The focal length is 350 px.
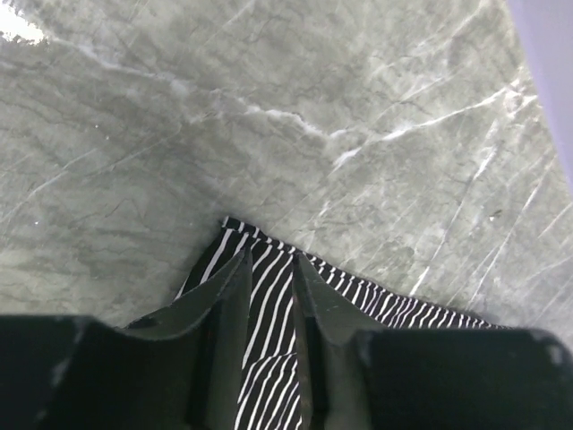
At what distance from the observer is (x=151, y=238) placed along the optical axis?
166mm

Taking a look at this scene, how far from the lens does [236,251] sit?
7.47 inches

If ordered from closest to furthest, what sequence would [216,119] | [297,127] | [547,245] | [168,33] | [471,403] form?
[471,403]
[168,33]
[216,119]
[297,127]
[547,245]

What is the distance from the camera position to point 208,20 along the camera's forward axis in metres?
0.15

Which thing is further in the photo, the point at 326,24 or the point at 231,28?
the point at 326,24

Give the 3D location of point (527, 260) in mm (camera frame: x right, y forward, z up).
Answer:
(267, 381, -47)

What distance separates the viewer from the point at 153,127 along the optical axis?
15.0 centimetres

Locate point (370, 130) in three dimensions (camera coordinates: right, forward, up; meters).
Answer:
(0.051, 0.209, 0.052)

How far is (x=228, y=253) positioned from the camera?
18.8 cm

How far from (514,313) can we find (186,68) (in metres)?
0.45

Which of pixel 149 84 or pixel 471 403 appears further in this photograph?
pixel 149 84

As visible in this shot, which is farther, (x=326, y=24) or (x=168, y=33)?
(x=326, y=24)

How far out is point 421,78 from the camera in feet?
0.71

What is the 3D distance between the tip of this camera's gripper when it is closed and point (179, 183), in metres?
0.06

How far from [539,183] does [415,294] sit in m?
0.17

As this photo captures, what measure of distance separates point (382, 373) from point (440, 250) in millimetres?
273

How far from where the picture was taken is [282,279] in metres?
0.21

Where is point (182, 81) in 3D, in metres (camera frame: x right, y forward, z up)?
(-0.044, 0.149, 0.058)

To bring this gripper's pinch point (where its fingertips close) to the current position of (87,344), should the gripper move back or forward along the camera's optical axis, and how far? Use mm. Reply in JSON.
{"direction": "back", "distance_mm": 108}

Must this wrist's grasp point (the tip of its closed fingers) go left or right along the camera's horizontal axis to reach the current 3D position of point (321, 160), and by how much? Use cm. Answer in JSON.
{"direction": "right", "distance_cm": 2.7}

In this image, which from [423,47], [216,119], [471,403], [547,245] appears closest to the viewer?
[471,403]

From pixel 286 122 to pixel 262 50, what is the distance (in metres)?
0.04

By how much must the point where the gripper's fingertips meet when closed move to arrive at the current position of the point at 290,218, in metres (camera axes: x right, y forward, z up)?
(0.009, 0.053, 0.017)

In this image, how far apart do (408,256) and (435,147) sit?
3.32 inches

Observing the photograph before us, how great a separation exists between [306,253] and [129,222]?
0.10 m

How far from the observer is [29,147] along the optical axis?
131 mm

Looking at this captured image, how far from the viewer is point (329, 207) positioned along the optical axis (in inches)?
8.42
